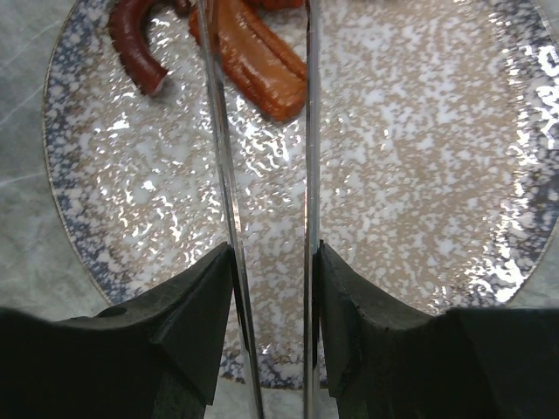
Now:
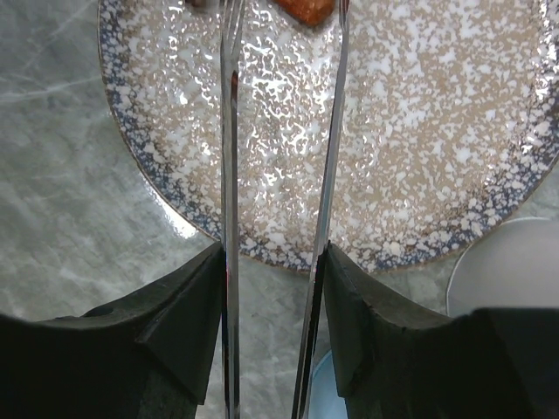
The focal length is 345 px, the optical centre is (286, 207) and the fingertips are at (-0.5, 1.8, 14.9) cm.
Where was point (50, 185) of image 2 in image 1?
out of view
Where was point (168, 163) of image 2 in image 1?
[125, 271]
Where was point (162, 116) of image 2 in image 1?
[118, 217]
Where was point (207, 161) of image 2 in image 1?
[170, 263]
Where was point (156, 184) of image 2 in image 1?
[112, 299]
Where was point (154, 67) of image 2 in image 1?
[108, 164]
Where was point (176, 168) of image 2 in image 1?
[135, 275]
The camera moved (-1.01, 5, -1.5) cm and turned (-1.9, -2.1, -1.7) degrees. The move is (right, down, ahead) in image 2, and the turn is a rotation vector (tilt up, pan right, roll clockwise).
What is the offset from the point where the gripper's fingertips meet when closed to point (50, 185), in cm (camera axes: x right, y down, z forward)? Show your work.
In image 1: out of view, so can't triangulate
Depth by eye ≈ 21.2 cm
Right of the camera ≈ -14.7 cm
Down from the camera ≈ -1.4 cm
From the fingertips = (right, down, depth) - fingertips = (-14.7, -1.4, 21.2) - (-0.5, 1.8, 14.9) = (-14.2, -3.2, 6.3) cm
Would the fingertips close on that exact spot? no
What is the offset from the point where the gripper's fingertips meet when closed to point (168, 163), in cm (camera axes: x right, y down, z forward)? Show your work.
In image 1: (125, 271)
Lens distortion: small
Without the rotation = (125, 271) rotated by (1.9, 2.1, 1.7) degrees = (139, 254)
Parallax in y = 254 - 163 = 91 px
Pixels from centre = 254 - 207 = 47 px
Depth = (focal length * move down - pixels from centre * move ahead) / parallax = (345 * 5 - 47 * (-1.5)) / 91 = (1725 - (-70.5)) / 91 = 1795.5 / 91 = 19.7 cm
Right of the camera = (x - centre x) * depth / focal length = (168 - 286) * 19.7 / 345 = -6.7 cm
Down from the camera = (y - centre y) * depth / focal length = (163 - 207) * 19.7 / 345 = -2.5 cm
From the fingertips = (right, down, depth) - fingertips = (-6.7, -2.5, 19.7) - (-0.5, 1.8, 14.9) = (-6.2, -4.3, 4.8) cm
Would the fingertips close on that exact spot? no
